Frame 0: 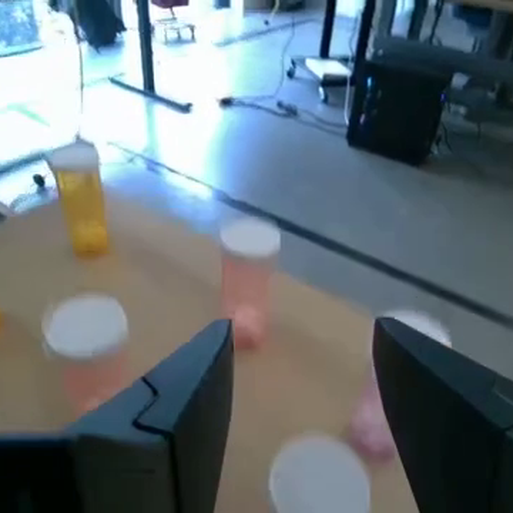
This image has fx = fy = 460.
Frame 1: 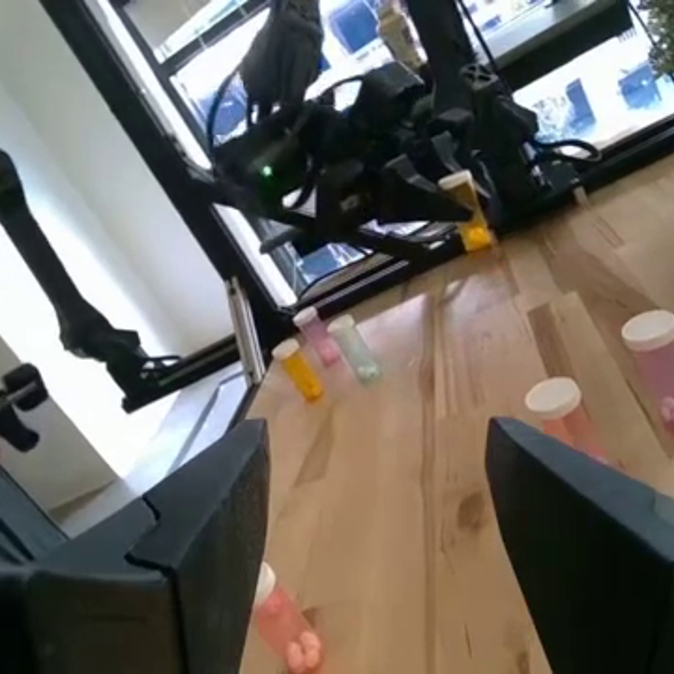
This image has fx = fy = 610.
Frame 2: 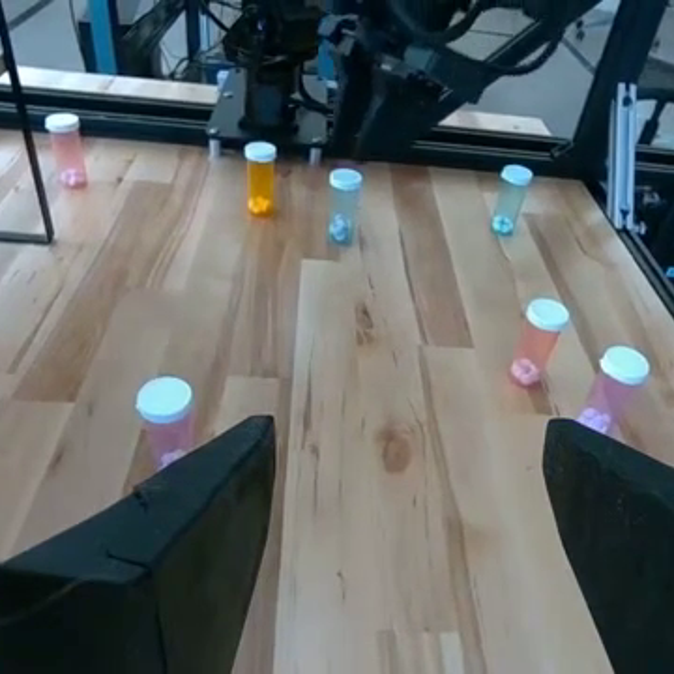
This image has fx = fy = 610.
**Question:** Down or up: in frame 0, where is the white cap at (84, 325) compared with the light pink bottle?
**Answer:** down

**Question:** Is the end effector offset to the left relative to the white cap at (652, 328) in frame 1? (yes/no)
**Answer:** Yes

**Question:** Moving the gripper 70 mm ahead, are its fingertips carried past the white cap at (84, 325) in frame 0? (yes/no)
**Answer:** Yes

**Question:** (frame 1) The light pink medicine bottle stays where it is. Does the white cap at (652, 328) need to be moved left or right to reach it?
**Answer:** left

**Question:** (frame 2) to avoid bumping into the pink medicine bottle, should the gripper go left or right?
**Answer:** left

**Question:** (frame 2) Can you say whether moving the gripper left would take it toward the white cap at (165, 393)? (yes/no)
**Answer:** Yes

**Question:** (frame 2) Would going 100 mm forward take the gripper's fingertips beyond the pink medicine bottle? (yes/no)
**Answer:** No

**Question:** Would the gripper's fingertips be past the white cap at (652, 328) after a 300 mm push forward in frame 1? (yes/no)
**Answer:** Yes

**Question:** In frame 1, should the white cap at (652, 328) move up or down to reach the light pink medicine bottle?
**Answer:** down

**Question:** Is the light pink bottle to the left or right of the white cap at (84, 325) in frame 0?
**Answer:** right

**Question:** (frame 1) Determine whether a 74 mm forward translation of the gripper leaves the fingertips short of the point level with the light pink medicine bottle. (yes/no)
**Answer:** Yes

